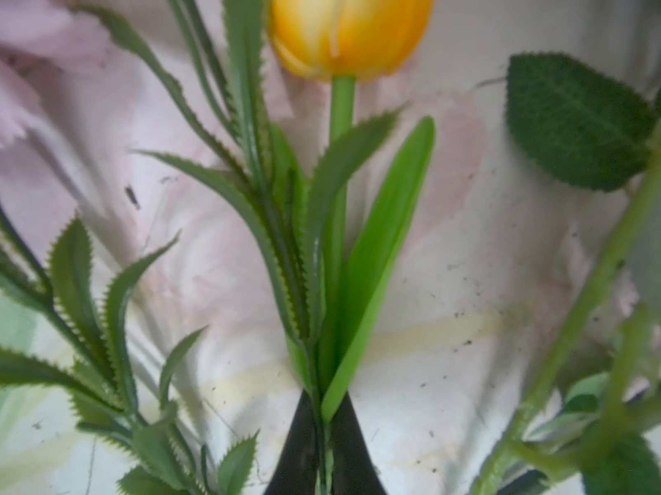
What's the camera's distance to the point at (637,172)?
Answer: 7.1 cm
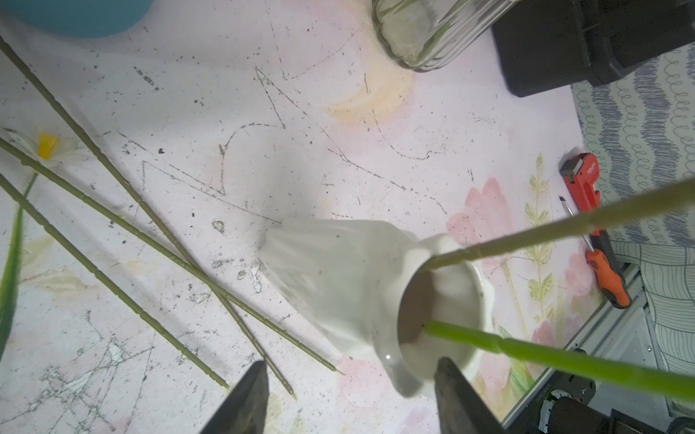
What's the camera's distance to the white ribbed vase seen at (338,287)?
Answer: 12.2 cm
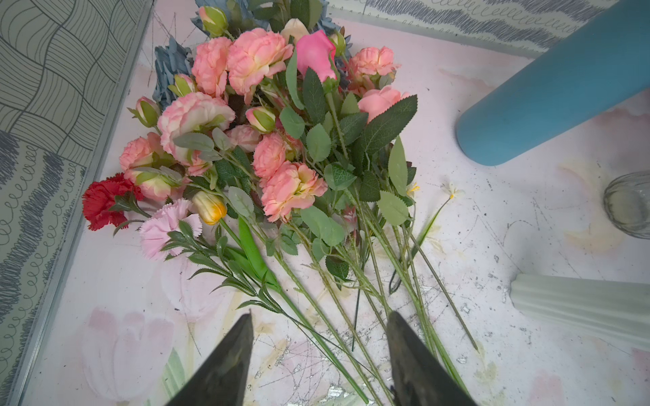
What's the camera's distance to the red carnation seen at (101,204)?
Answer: 25.7 cm
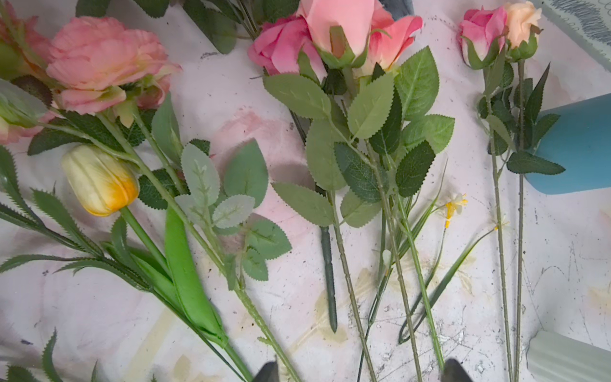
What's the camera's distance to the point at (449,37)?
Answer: 34.8 cm
